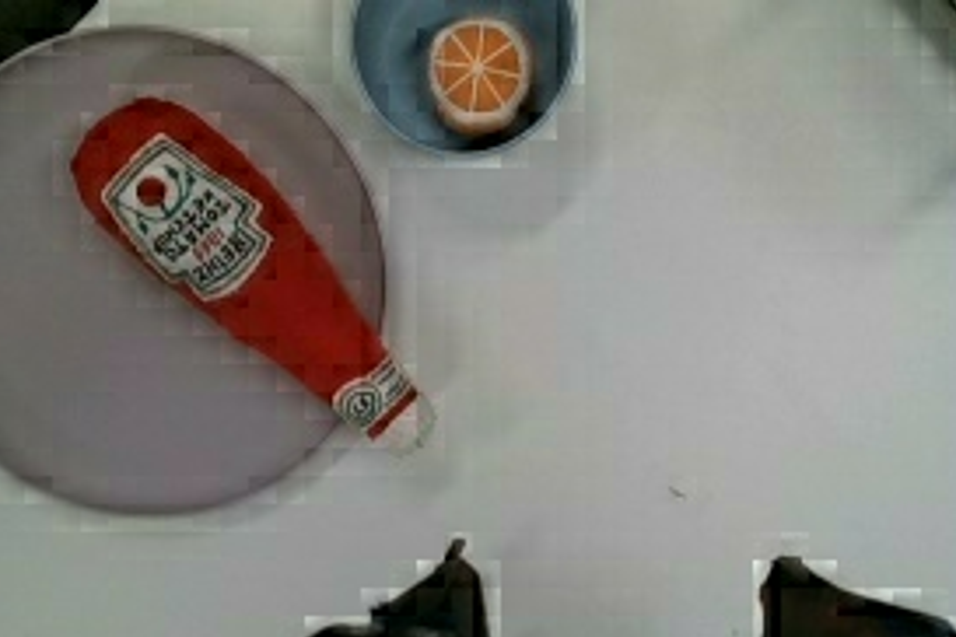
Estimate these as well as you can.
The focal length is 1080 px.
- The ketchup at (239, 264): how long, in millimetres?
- About 214 millimetres, I think.
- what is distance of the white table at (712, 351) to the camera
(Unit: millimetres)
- Its depth is about 561 millimetres.
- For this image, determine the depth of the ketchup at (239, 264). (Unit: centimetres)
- I'd estimate 50.8 centimetres.
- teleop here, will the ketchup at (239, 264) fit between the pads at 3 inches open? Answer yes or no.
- yes
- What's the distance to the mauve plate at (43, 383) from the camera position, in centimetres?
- 53.1 centimetres from the camera.
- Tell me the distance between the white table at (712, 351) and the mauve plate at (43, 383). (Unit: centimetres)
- Approximately 33.8 centimetres.
